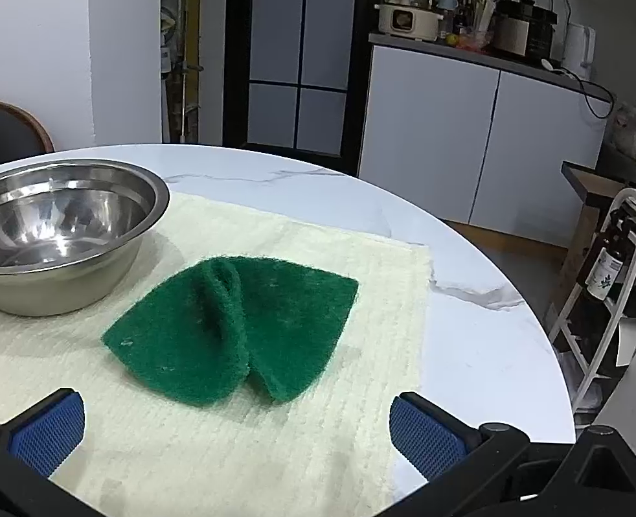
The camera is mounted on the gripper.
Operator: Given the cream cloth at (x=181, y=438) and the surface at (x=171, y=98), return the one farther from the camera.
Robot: surface at (x=171, y=98)
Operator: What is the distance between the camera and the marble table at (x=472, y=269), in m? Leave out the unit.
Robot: 0.341
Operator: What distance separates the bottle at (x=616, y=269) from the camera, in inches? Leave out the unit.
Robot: 36.8
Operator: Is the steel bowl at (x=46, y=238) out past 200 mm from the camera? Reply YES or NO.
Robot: YES
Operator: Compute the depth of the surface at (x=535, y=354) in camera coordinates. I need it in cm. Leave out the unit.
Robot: 26.5
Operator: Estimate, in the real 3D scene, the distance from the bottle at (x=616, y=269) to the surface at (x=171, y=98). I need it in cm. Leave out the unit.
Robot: 192.2
